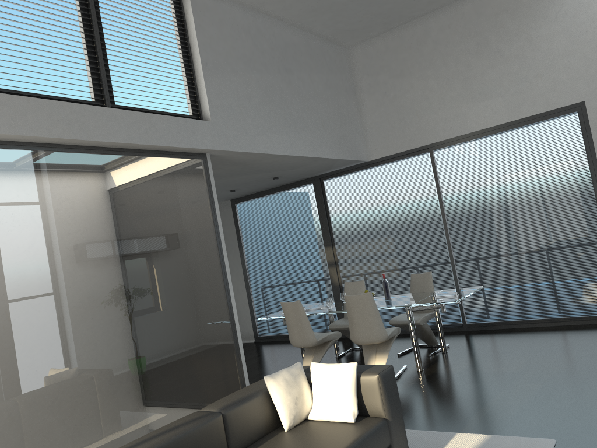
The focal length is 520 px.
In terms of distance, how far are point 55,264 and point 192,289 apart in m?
1.36

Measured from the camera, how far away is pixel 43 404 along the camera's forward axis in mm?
3674

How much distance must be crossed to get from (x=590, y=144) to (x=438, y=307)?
9.21 feet

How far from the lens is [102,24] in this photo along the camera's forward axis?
466 centimetres

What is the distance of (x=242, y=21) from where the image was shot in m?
6.06

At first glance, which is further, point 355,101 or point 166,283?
point 355,101

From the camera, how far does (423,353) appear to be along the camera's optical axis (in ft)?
21.0

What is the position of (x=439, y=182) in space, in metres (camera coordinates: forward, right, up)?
(7.37, 2.02, 0.59)

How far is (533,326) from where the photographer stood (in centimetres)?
677

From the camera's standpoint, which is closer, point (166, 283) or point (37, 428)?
point (37, 428)

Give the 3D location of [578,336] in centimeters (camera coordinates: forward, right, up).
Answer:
(592, 320, -129)

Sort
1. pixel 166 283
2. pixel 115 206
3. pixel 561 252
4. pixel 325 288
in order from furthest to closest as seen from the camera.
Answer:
pixel 325 288 > pixel 561 252 > pixel 166 283 > pixel 115 206

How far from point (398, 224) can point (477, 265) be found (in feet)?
4.27

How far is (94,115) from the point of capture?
167 inches

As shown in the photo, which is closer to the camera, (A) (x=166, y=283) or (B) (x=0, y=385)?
(B) (x=0, y=385)

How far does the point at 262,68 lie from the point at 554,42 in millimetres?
3636

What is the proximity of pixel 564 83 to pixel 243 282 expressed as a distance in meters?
6.14

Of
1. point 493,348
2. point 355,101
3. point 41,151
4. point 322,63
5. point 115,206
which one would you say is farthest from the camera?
point 355,101

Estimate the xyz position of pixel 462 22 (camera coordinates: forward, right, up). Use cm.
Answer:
(706, 223, 275)

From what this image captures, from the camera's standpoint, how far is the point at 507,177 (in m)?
6.84

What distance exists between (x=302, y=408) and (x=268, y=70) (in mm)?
4224

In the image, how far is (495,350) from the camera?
5.93 m

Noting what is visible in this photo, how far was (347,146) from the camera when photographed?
7.55m
